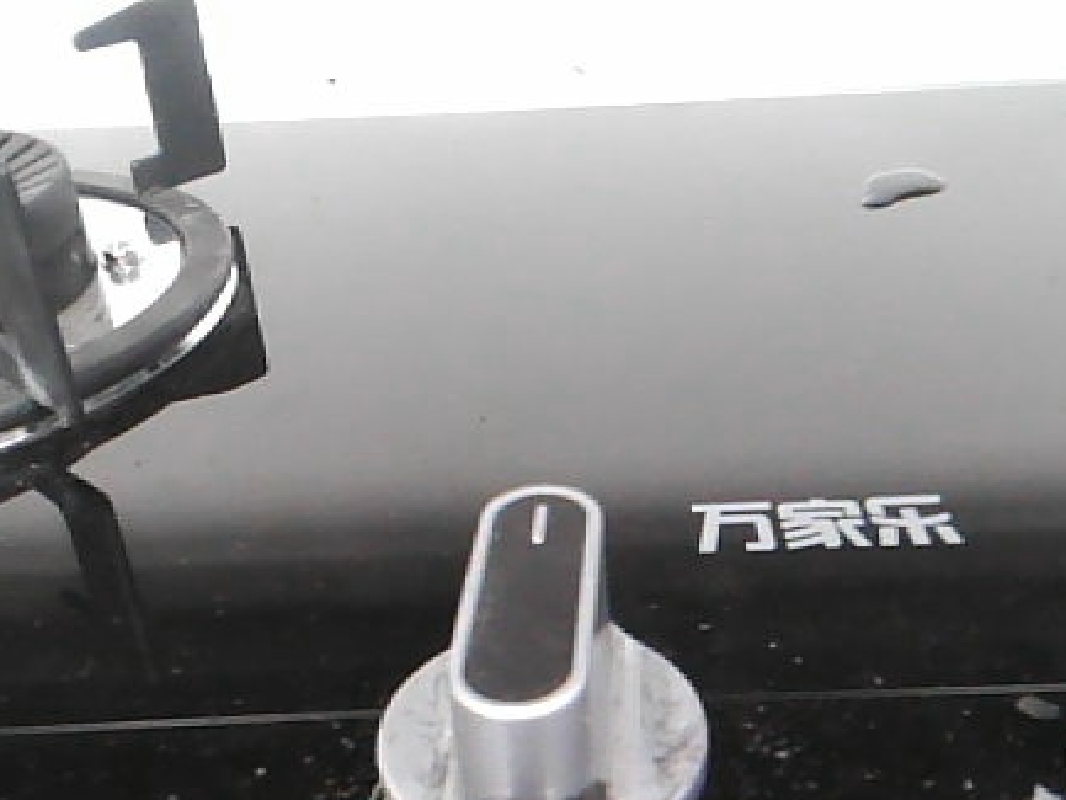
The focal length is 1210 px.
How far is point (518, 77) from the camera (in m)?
0.538
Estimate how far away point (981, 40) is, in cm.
53.4
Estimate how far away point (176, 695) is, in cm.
19.8
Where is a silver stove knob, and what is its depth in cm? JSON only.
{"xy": [542, 702], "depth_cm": 12.6}
